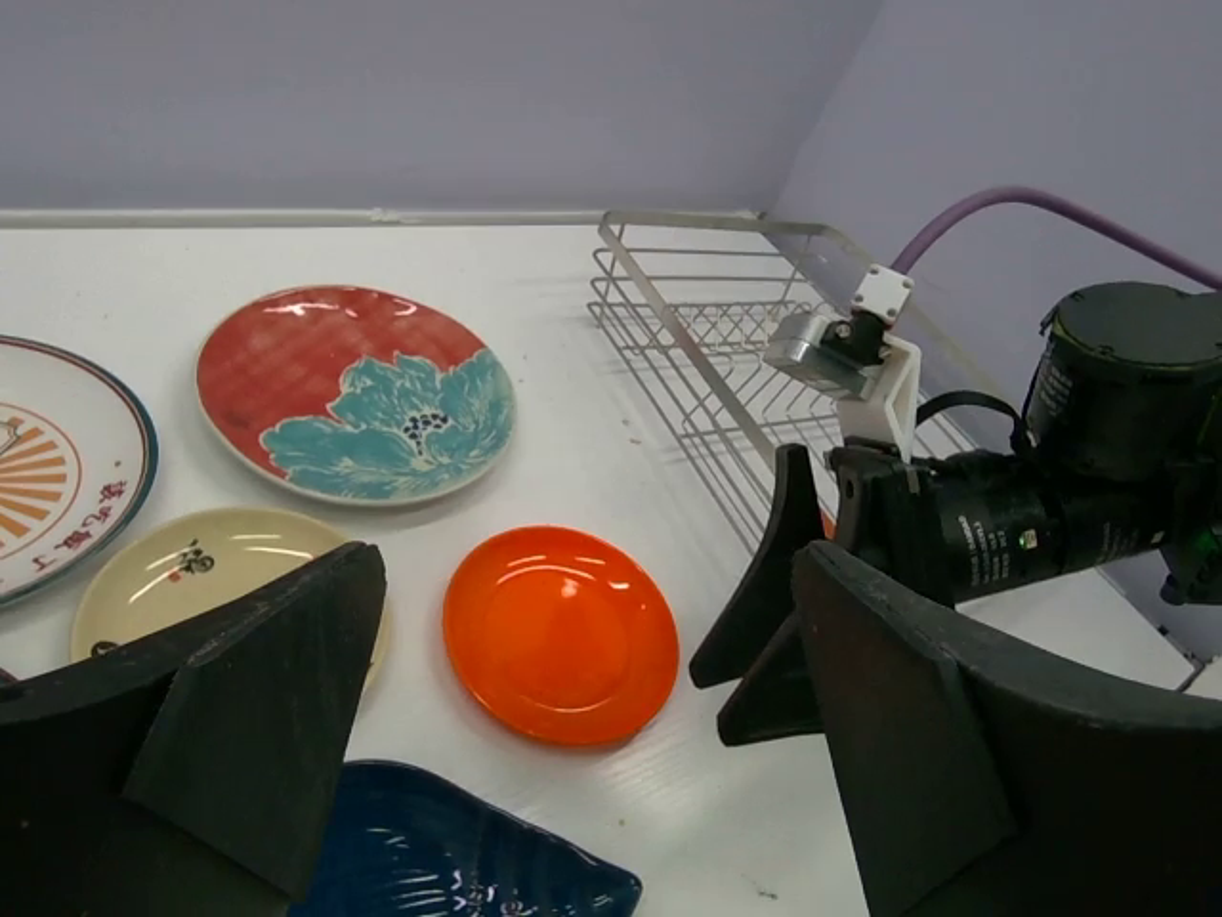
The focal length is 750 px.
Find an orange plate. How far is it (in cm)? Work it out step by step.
Position in the image: (562, 640)
Edge pixels: (445, 635), (676, 635)
Apparent span = 676 − 445 = 231 px
Physical span ≈ 14.9 cm
Distance from the camera = focal length × physical span ÷ apparent span = 750 × 14.9 ÷ 231 = 48.4 cm
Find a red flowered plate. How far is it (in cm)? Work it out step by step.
Position in the image: (350, 392)
Edge pixels: (199, 396), (512, 396)
Apparent span = 512 − 199 = 313 px
Physical span ≈ 20.9 cm
Distance from the camera = focal length × physical span ÷ apparent span = 750 × 20.9 ÷ 313 = 50.1 cm
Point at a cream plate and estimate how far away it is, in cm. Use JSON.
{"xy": [201, 562], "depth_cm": 41.7}
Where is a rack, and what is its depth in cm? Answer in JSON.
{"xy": [770, 266], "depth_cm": 93.0}
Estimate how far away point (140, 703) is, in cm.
7.6
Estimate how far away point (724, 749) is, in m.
0.458
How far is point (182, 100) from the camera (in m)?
0.578
